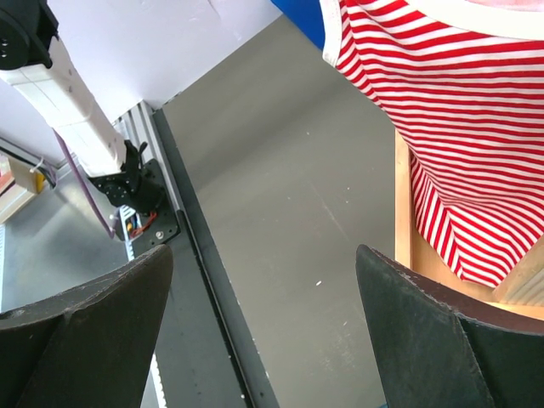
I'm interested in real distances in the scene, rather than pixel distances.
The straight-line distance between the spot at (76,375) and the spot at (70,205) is 79.8 cm.
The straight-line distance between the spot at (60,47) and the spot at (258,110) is 33.6 cm.
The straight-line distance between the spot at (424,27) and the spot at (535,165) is 13.5 cm.
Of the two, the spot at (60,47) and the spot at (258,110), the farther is the spot at (258,110).
